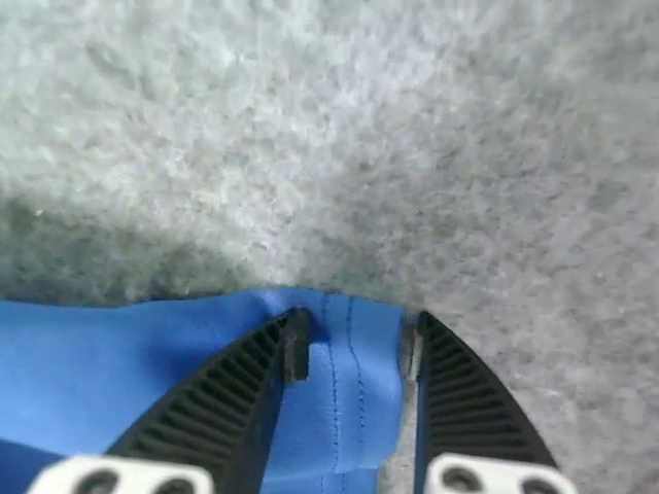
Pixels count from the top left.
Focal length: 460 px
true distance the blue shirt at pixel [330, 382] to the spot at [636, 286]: 7.8cm
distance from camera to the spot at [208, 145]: 9.8cm
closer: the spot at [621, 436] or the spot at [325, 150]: the spot at [325, 150]
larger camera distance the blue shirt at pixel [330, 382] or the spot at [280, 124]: the blue shirt at pixel [330, 382]
